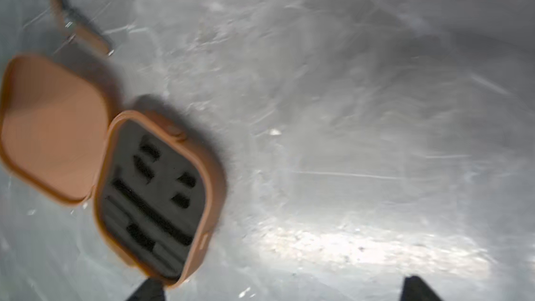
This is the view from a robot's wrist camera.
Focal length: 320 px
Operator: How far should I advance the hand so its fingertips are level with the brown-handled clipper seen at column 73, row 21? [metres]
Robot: Roughly 0.223 metres
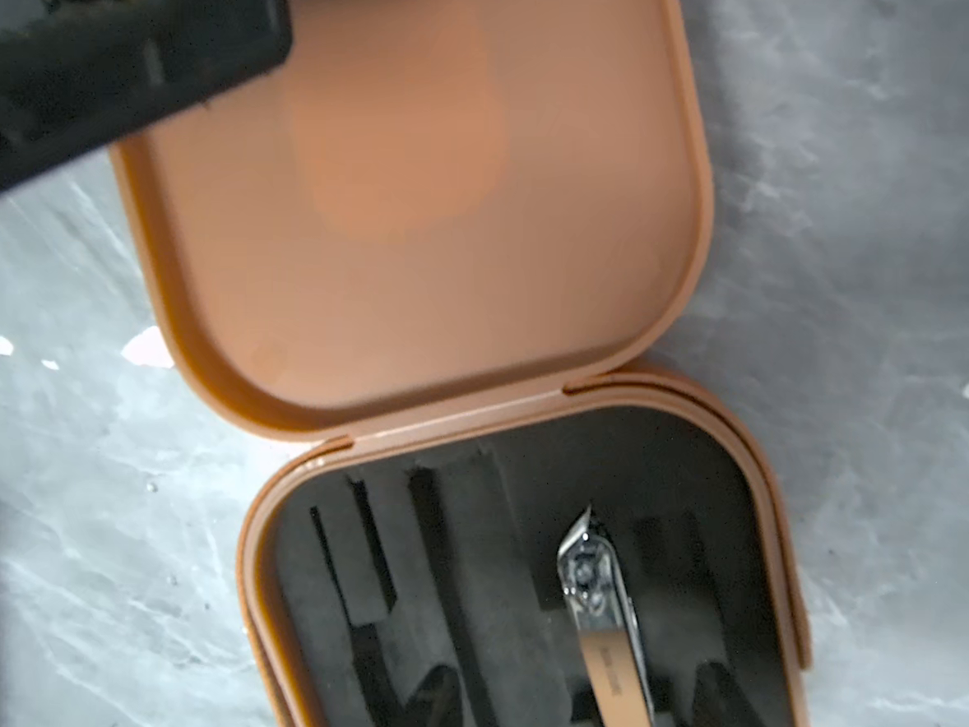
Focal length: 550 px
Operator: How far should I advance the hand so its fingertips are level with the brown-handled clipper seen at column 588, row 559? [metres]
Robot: Roughly 0.018 metres
